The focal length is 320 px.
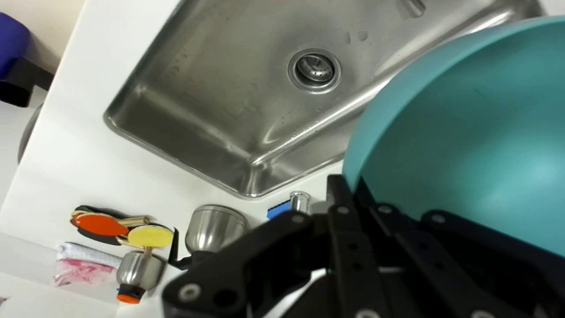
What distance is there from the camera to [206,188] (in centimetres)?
92.0

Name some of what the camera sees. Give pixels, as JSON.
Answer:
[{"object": "teal bowl", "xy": [467, 133]}]

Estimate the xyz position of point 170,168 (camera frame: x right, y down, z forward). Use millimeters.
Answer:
(-307, 24, 863)

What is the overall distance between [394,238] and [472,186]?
0.141 m

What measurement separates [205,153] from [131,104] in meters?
0.223

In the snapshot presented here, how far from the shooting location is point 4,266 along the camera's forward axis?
1.485m

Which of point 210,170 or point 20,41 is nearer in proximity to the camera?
point 210,170

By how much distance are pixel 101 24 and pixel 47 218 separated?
3.359 ft

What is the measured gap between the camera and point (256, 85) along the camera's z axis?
769mm

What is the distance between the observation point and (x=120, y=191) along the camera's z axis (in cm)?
100.2

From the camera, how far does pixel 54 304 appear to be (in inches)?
63.45

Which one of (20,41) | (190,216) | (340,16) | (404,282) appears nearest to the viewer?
(404,282)

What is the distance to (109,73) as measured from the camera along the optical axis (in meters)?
0.639

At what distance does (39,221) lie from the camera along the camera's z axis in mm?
1285

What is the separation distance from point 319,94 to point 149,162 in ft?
1.562

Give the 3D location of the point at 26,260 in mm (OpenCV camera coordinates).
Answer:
(-1197, 464, 1500)

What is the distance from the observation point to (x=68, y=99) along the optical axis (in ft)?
2.315

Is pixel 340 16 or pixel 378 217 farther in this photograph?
pixel 340 16
